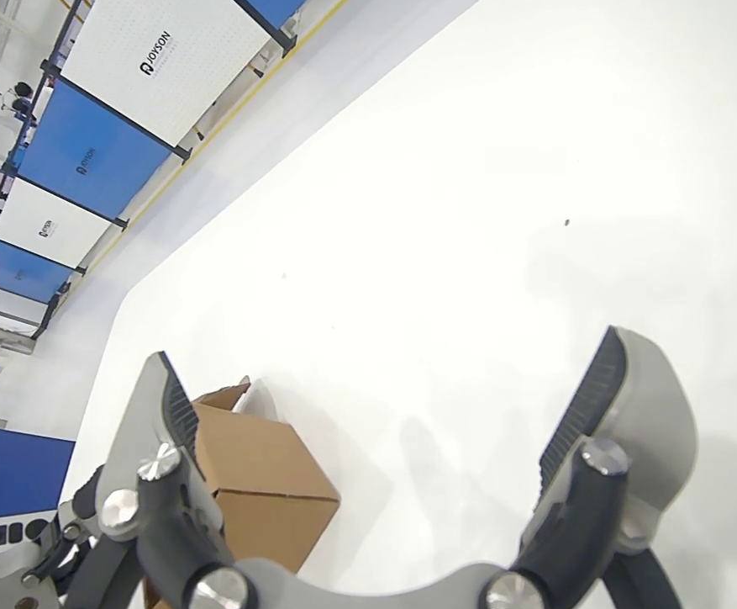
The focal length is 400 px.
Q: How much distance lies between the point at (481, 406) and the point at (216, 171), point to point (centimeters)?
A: 323.7 centimeters
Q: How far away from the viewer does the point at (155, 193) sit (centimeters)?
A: 415.7 centimeters
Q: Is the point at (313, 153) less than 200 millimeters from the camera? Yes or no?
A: no
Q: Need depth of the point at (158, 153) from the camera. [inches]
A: 154.6 inches
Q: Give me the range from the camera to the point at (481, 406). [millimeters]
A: 205 millimeters
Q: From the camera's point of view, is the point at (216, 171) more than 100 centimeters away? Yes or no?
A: yes
